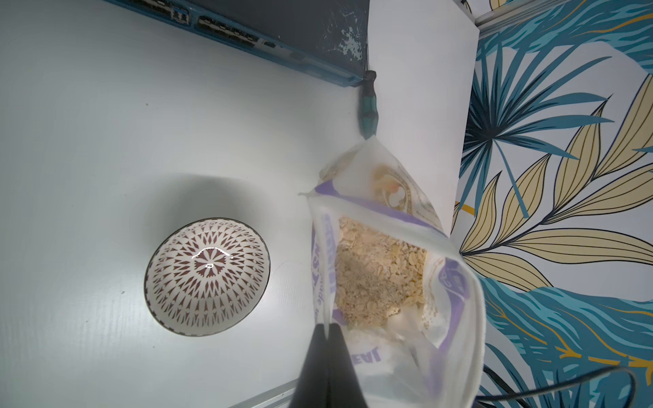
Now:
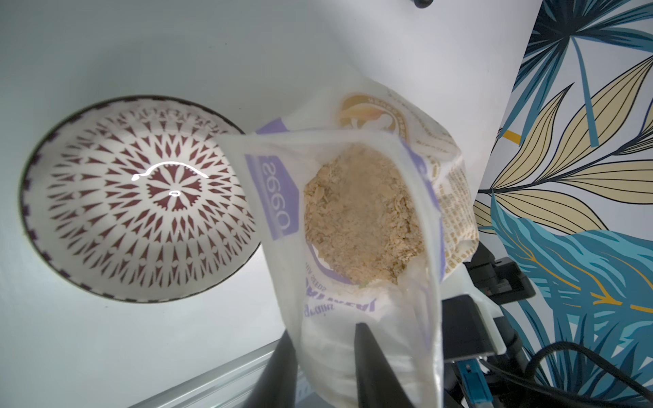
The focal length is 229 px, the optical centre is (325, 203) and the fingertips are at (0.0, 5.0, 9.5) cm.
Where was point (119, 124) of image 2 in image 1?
[191, 230]
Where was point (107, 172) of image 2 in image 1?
[177, 255]
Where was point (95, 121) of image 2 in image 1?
[183, 231]
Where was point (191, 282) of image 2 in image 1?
[216, 324]
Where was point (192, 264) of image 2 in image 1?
[216, 312]
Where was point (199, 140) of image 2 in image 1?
[228, 233]
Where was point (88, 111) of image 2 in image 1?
[183, 228]
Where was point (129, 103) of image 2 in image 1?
[200, 222]
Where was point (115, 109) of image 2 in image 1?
[193, 225]
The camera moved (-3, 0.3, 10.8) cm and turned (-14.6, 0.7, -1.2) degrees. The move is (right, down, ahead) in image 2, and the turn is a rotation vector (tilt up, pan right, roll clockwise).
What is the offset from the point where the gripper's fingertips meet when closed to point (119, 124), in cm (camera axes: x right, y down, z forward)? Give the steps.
Match in image 1: (191, 230)
Lens distortion: small
Corrected for the turn = (191, 230) rotated by (14.6, -0.7, 1.2) degrees = (187, 168)
Parallax in x = 187 - 119 = 68 px
Pixels from centre = 187 - 325 = -138 px
Depth = (focal length * move right - pixels from centre * move ahead) / parallax = (229 * (-3) - (-138) * 10.8) / 68 = (-687 - (-1490.4)) / 68 = 803.4 / 68 = 11.8 cm
Right of the camera ~ -10.7 cm
Down from the camera ~ -3.8 cm
Offset = (right, down, depth) - fingertips = (-10.7, -3.8, 11.8) - (0.0, 5.0, 9.5) = (-10.7, -8.8, 2.3) cm
If I closed now, would that point be between the fingertips? no
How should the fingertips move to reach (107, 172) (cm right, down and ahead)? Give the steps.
Match in image 1: (177, 255)
Lens distortion: small
Corrected for the turn = (177, 255) rotated by (14.6, -0.7, 1.2) degrees = (176, 193)
Parallax in x = 176 - 107 = 69 px
Pixels from centre = 176 - 325 = -149 px
Depth = (focal length * move right - pixels from centre * move ahead) / parallax = (229 * (-3) - (-149) * 10.8) / 69 = (-687 - (-1609.2)) / 69 = 922.2 / 69 = 13.4 cm
Right of the camera = (x - centre x) * depth / focal length = (107 - 325) * 13.4 / 229 = -12.8 cm
Down from the camera = (y - centre y) * depth / focal length = (172 - 203) * 13.4 / 229 = -1.8 cm
Offset = (right, down, depth) - fingertips = (-12.8, -1.8, 13.4) - (0.0, 5.0, 9.5) = (-12.8, -6.8, 3.9) cm
If I closed now, would that point be between the fingertips? no
